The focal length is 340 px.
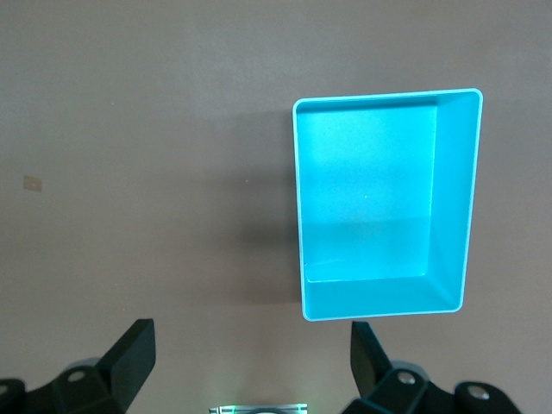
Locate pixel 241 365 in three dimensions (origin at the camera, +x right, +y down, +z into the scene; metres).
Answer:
(-0.070, 0.304, 0.643)

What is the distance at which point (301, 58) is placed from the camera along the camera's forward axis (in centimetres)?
49.6

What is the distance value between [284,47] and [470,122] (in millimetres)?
280

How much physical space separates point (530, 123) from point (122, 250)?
2.306ft

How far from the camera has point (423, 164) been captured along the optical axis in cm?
53.7

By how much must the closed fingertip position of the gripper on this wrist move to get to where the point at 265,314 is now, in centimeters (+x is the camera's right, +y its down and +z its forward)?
(-1.3, 13.5, 44.9)

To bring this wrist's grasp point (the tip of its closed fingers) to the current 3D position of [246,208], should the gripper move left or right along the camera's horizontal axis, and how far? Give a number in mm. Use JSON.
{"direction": "left", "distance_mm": 42}

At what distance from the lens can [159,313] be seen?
61.2 cm

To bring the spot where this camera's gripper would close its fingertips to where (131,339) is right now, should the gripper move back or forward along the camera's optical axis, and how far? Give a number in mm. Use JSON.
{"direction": "back", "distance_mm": 34}

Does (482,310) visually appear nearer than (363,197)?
No

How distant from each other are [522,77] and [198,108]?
0.497 meters

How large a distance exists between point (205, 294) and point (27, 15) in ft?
1.667

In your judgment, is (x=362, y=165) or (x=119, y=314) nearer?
(x=362, y=165)

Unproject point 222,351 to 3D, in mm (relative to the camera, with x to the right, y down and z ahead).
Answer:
(-107, 273, 635)

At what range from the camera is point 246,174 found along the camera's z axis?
54.3 centimetres

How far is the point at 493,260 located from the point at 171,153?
0.583 meters

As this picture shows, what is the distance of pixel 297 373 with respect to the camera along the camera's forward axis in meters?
0.649

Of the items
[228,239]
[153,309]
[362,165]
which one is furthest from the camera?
[153,309]

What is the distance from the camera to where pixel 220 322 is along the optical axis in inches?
24.28

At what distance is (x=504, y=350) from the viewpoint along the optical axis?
2.087 feet

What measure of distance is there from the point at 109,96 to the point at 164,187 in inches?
6.33

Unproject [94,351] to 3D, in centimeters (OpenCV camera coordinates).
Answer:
(-35.2, 27.5, 63.4)

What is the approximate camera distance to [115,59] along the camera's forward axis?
1.628 feet

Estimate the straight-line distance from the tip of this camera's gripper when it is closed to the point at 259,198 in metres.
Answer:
0.398

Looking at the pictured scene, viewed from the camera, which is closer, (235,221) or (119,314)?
(235,221)

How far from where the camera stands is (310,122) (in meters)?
0.519

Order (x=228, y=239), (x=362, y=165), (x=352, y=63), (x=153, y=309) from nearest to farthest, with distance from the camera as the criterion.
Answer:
(x=352, y=63)
(x=362, y=165)
(x=228, y=239)
(x=153, y=309)
